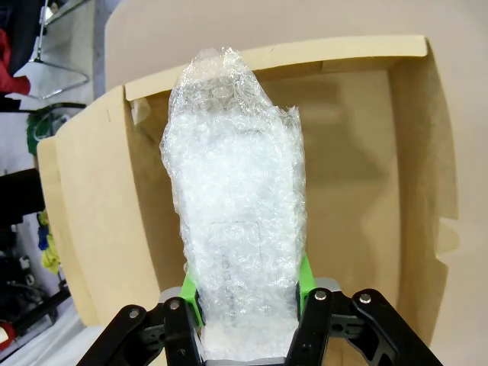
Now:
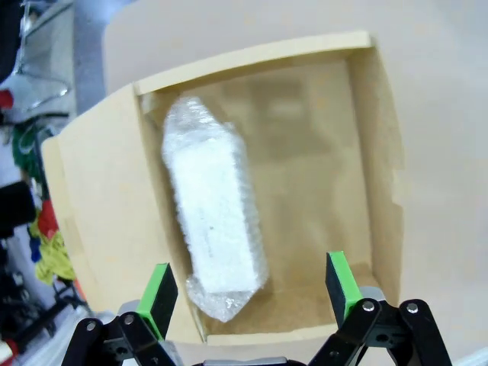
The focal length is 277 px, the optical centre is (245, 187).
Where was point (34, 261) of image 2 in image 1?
[41, 248]
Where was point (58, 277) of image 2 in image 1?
hidden
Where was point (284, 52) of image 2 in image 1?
[317, 55]
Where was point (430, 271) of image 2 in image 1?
[453, 318]
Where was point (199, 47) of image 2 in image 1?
[213, 44]
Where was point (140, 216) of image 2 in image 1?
[127, 247]
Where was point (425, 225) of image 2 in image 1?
[457, 269]
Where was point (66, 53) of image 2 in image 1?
[87, 43]
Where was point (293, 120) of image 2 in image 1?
[321, 140]
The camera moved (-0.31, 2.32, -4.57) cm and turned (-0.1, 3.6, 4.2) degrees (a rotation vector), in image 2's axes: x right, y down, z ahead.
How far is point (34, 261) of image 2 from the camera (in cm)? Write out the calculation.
Same point in image 1: (41, 248)
Lens distortion: too large to triangulate
Estimated depth: about 118.2 cm
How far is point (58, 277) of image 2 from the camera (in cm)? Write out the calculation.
Same point in image 1: hidden, so can't triangulate
Estimated depth: about 133.9 cm
